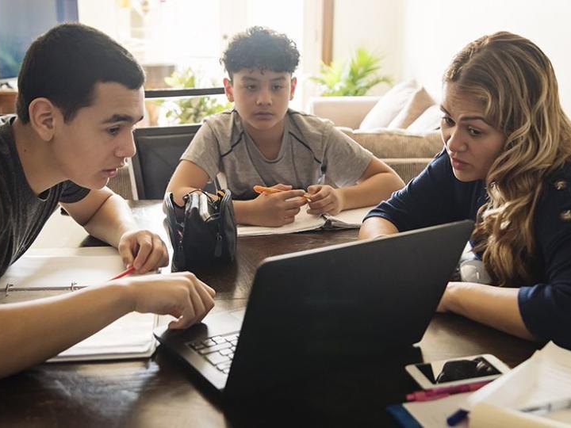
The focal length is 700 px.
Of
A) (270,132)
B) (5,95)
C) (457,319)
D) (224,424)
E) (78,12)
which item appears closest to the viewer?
(224,424)

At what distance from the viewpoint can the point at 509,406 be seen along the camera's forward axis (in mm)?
724

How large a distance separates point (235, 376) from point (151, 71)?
18.1 ft

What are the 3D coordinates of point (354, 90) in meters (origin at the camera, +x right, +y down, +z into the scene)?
(0.52, -0.93, 5.31)

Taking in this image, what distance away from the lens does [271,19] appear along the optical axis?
19.7 ft

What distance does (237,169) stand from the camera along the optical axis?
201cm

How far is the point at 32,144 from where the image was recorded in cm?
128

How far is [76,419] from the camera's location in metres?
0.79

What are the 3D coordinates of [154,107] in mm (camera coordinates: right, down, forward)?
(-1037, -844, 5614)

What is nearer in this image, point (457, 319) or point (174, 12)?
point (457, 319)

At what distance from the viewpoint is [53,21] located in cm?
532

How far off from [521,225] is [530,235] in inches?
0.9

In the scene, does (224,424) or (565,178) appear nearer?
(224,424)

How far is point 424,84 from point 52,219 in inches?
136

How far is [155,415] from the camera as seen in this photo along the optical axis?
0.80m

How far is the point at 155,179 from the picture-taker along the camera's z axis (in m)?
2.34

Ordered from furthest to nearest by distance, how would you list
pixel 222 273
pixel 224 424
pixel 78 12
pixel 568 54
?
pixel 78 12 > pixel 568 54 > pixel 222 273 > pixel 224 424

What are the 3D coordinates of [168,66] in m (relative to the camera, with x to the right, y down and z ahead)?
(-1.00, -1.27, 6.09)

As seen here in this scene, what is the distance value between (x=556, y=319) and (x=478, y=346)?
0.12m

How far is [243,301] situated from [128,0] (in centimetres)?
525

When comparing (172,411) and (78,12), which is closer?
(172,411)

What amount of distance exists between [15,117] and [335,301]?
81 centimetres

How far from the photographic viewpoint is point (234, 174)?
201 centimetres
